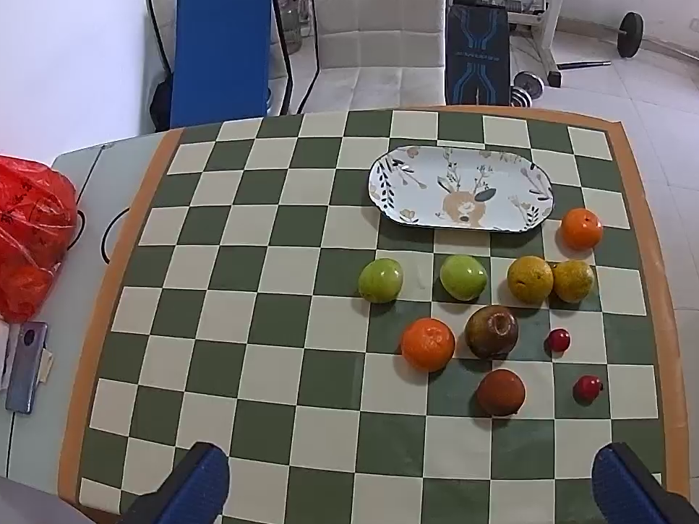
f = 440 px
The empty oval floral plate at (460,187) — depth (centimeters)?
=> Around 65.5 cm
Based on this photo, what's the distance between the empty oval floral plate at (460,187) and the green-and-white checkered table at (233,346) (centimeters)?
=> Around 40.5 cm
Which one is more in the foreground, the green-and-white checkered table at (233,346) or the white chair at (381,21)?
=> The green-and-white checkered table
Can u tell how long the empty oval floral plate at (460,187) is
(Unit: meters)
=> Around 0.284 m
